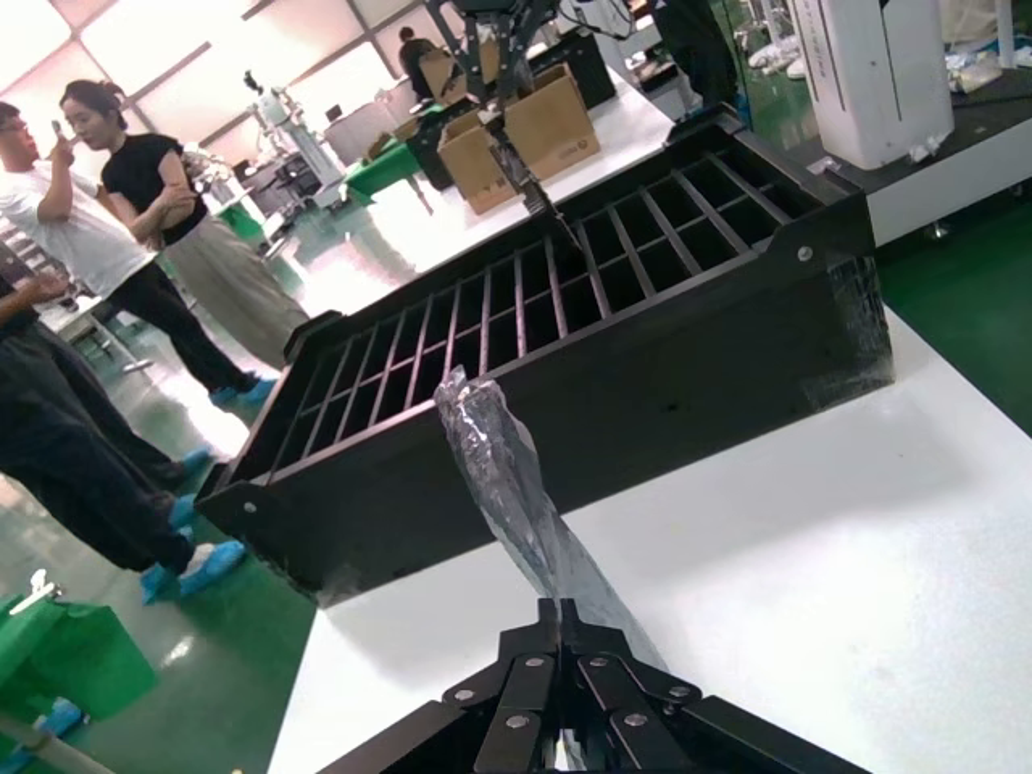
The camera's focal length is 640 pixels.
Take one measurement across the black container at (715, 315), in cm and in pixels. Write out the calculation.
True size ~ 55.9 cm
Opposite edges: (207, 485), (868, 220)
Size in the image = sqrt((868 - 207)**2 + (485 - 220)**2) = 712 px
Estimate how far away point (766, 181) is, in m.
0.564
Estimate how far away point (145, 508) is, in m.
2.189
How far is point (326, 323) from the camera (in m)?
0.789
